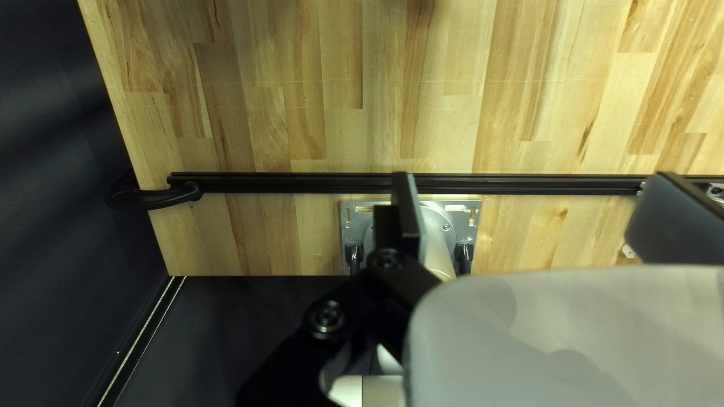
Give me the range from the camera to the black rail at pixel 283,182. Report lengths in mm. 506 millimeters
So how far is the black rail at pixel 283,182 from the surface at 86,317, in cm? 38.8 centimeters
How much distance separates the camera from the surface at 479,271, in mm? 592 millimeters
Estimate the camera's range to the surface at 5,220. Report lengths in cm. 44.5 centimeters
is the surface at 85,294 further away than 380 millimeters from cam yes
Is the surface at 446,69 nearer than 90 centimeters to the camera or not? yes
